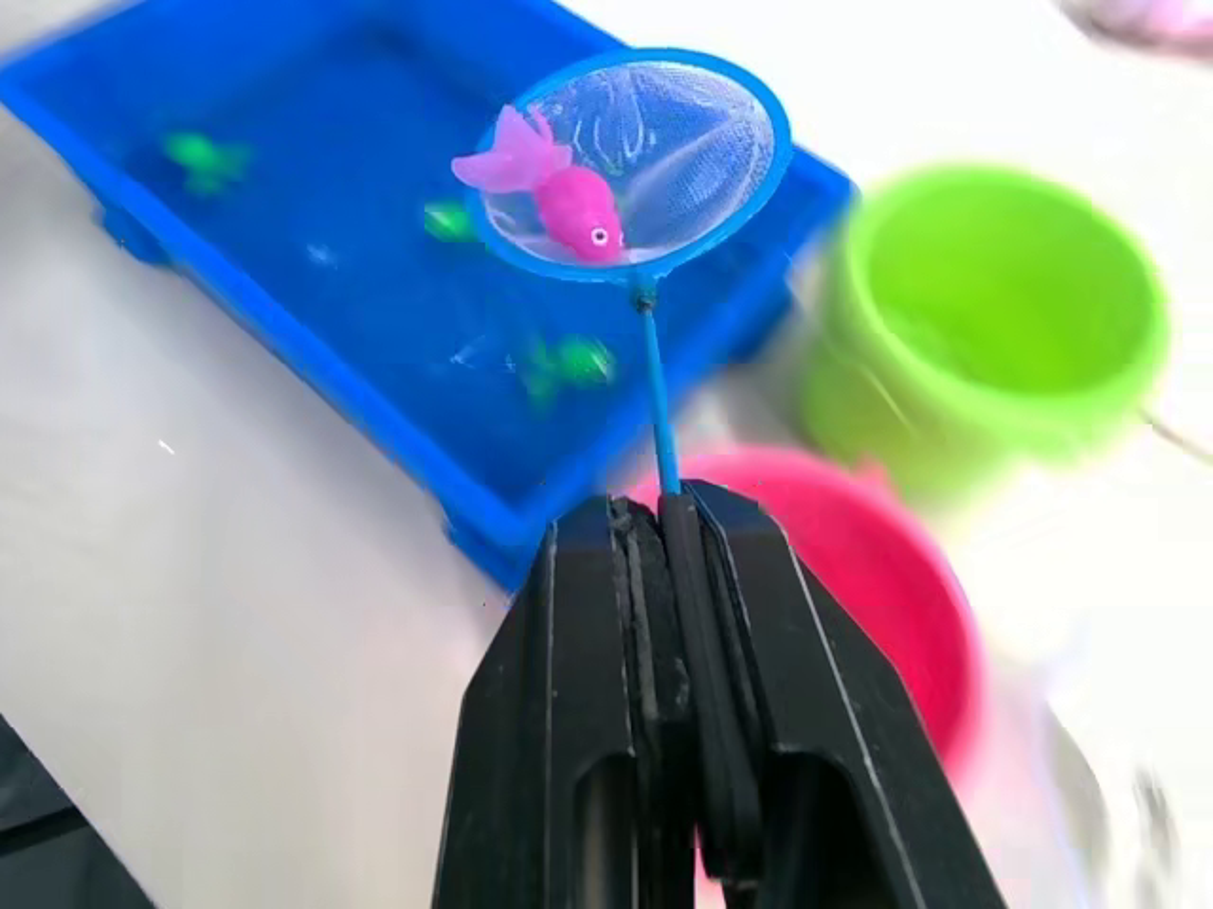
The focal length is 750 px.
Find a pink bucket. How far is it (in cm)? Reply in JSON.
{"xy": [853, 534], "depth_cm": 23.1}
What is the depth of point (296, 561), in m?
0.280
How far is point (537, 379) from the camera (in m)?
0.300
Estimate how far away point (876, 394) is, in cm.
25.2
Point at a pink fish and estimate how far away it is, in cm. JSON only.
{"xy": [524, 161], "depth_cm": 18.5}
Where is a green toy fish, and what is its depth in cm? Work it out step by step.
Pixel: (213, 165)
Endpoints: (167, 155), (244, 177)
Span in pixels = sqrt((244 - 167)**2 + (177 - 155)**2) = 80 px
Actual span ~ 3.4 cm
Distance from the camera = focal length * actual span / span in pixels = 750 * 3.4 / 80 = 31.9 cm
